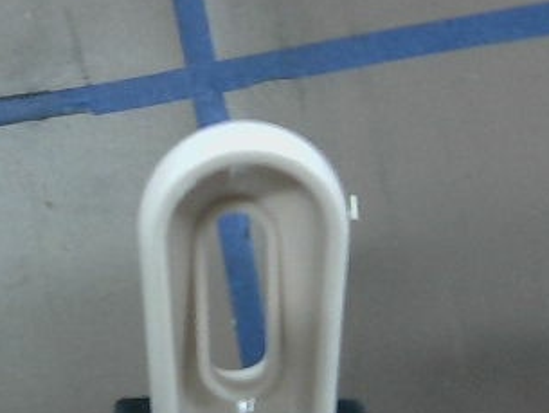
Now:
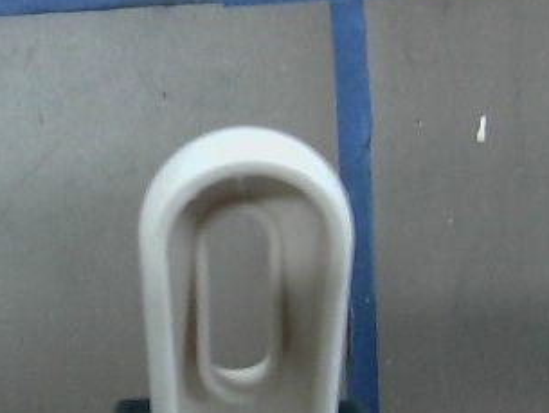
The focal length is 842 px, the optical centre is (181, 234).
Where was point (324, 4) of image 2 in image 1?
[188, 103]
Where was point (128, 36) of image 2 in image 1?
[8, 153]
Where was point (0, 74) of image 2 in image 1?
out of view
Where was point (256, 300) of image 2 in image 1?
hidden
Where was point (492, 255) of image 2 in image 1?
[378, 324]
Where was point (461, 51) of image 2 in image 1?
[323, 132]
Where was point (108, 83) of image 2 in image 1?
out of view
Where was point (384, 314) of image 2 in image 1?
hidden
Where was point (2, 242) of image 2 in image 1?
out of view
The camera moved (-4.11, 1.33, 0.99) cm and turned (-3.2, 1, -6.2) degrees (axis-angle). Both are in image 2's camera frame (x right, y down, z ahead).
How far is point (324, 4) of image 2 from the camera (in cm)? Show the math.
Match in image 1: (188, 103)
Lens distortion: small
Without the rotation = (188, 103) rotated by (3.2, -1, 6.2) degrees = (190, 55)
Disparity in x = 190 - 324 = -134 px
Pixels from centre = 190 - 181 = 9 px
Depth = (focal length * move right - pixels from centre * move ahead) / disparity = (842 * (-4.11) - 9 * 0.99) / (-134) = (-3460.62 - 8.91) / (-134) = -3469.53 / (-134) = 25.9 cm
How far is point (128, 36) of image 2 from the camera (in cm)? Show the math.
Match in image 1: (8, 153)
Lens distortion: small
Without the rotation = (8, 153) rotated by (3.2, -1, 6.2) degrees = (4, 86)
Disparity in x = 4 - 128 = -124 px
Pixels from centre = 4 - 181 = -177 px
Depth = (focal length * move right - pixels from centre * move ahead) / disparity = (842 * (-4.11) - (-177) * 0.99) / (-124) = (-3460.62 - (-175.23)) / (-124) = -3285.39 / (-124) = 26.5 cm
